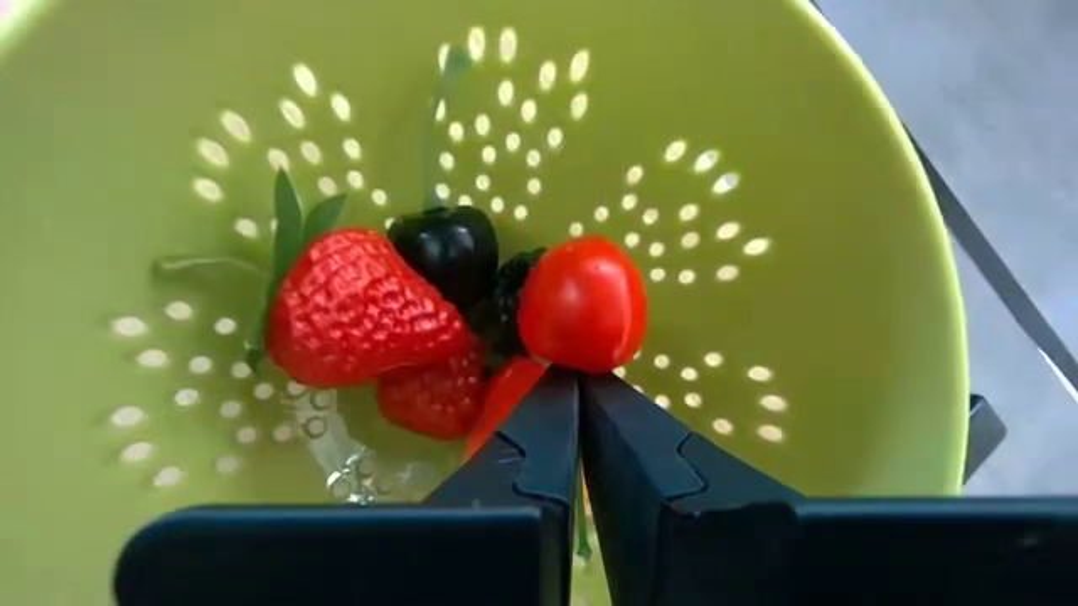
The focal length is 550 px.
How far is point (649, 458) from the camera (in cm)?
7.0
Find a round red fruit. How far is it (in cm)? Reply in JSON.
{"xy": [580, 303], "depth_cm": 10.0}
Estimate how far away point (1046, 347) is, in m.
1.35
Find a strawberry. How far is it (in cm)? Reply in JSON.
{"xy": [352, 312], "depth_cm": 9.9}
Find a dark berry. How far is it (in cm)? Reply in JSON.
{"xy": [448, 249], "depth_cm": 11.7}
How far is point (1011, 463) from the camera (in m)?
1.30
